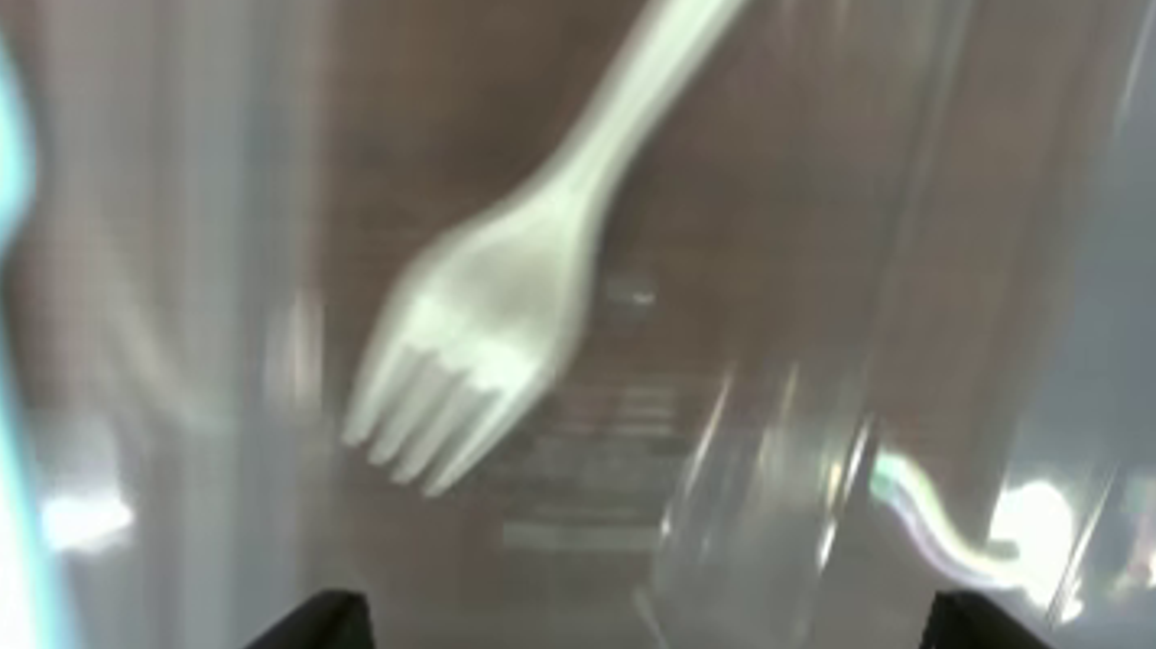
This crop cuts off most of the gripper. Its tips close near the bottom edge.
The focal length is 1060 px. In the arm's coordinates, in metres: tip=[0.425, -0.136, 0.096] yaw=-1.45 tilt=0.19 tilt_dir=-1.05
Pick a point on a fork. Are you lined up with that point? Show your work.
Fork: pixel (475, 335)
Spot straight below the gripper: (554, 240)
Offset right in the image ≈ -0.015 m
Offset up in the image ≈ -0.018 m
Image right, in the arm's axes = (cos(yaw), sin(yaw)) = (cos(-1.45), sin(-1.45)) = (0.121, -0.993)
Image up, in the arm's axes = (-sin(yaw), cos(yaw)) = (0.993, 0.121)
Move = offset right × image right + offset up × image up = -0.015 × (0.121, -0.993) + (-0.018) × (0.993, 0.121) = (-0.020, 0.013) m
Goal = tip + move = (0.425, -0.136) + (-0.020, 0.013) = (0.405, -0.123) m
Length of the move = √((-0.020)² + 0.013²) = 0.024 m
Lined up (within 0.02 m)? 0.024 ≥ 0.02, so no
